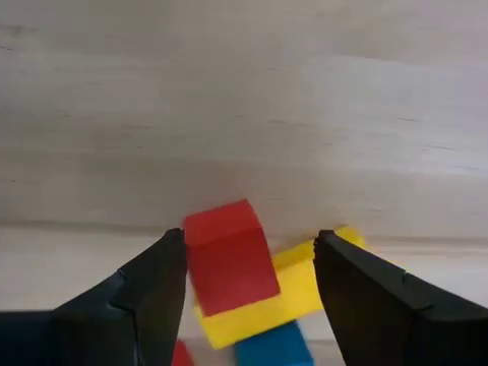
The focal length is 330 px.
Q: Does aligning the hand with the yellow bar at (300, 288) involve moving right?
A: Yes.
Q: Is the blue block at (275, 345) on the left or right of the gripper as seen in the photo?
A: Right, I think.
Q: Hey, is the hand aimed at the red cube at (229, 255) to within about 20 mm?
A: Yes.
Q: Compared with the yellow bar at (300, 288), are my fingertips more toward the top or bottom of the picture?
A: The fingertips are nearer the top of the picture than the yellow bar at (300, 288).
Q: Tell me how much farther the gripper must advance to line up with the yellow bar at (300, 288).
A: 18 mm in the pointing direction.
